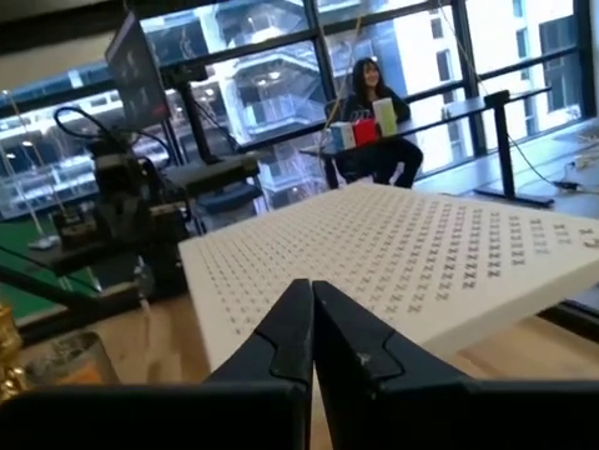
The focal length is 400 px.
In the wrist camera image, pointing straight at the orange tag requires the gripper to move down.
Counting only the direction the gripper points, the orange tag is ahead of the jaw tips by 221 mm.
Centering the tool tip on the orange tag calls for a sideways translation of 200 mm to the left.
